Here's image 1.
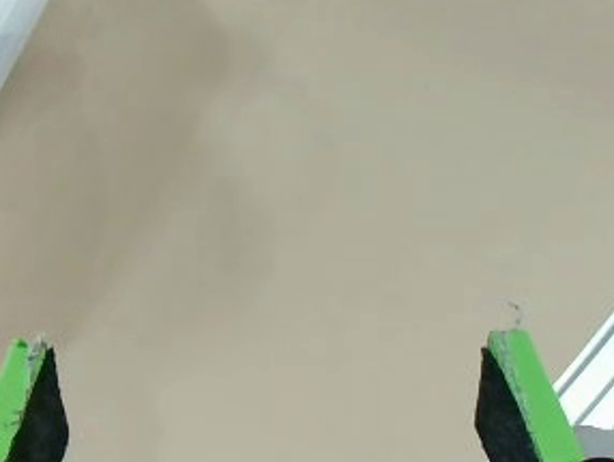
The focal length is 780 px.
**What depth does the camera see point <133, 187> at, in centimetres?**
42.0 cm

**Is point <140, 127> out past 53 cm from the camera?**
no

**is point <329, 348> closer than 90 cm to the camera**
yes

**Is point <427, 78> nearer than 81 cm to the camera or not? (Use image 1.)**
yes

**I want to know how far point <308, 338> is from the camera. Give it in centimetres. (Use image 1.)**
42.9 cm

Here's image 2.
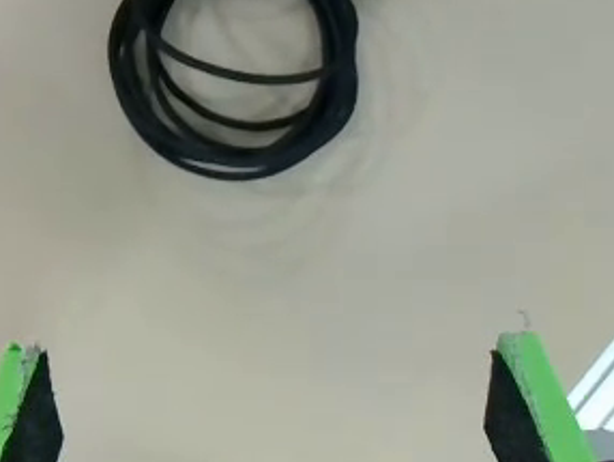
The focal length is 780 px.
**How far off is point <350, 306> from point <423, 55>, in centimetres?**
13.8 cm

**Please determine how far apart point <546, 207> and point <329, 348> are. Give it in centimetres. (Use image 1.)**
14.3 cm

